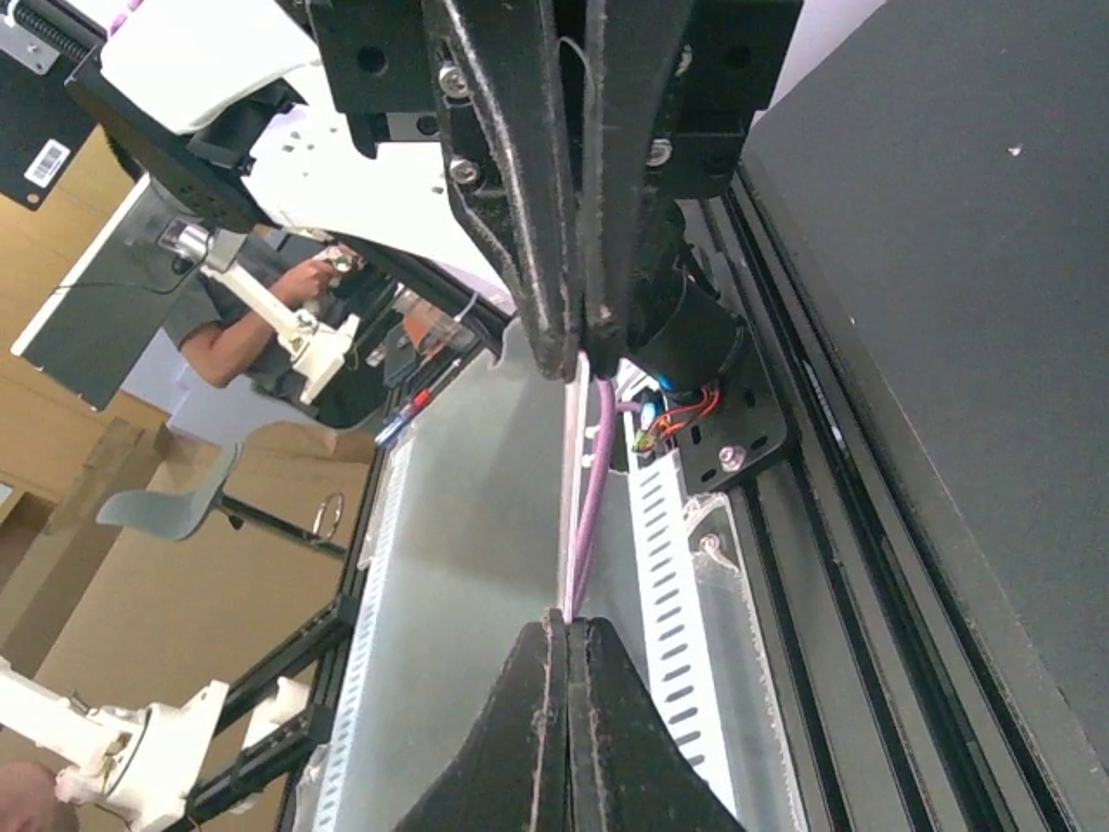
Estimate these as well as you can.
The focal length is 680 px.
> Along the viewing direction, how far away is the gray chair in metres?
2.072 m
